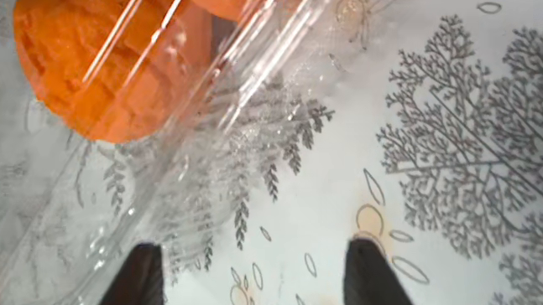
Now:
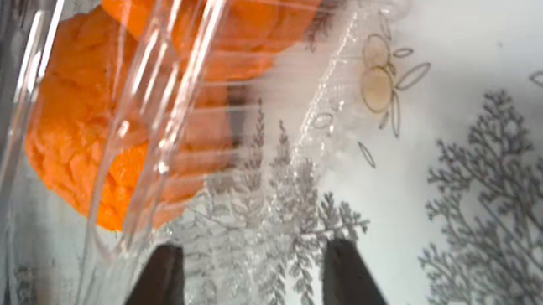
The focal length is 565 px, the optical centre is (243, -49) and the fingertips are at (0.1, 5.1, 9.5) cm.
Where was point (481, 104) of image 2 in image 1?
[438, 24]
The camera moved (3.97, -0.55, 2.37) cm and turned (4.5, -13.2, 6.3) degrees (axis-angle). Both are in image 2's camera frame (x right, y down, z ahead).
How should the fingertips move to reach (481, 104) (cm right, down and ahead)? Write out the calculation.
Match in image 1: (438, 24)
Lens distortion: small
Without the rotation = (438, 24) rotated by (-4.5, 13.2, -6.3) degrees = (614, 49)
Disparity in x = 614 − 481 = 133 px
Pixels from centre = 614 − 243 = 371 px
Depth = (focal length × move right − pixels from centre × move ahead) ÷ disparity = (565 × 3.97 − 371 × 2.37) ÷ 133 = (2243.05 − 879.27) ÷ 133 = 1363.78 ÷ 133 = 10.3 cm
Right of the camera ≈ 4.3 cm
Down from the camera ≈ 2.6 cm
Offset = (right, down, depth) − fingertips = (4.3, 2.6, 10.3) − (0.1, 5.1, 9.5) = (4.2, -2.5, 0.8) cm
Would the fingertips close on that exact spot? no
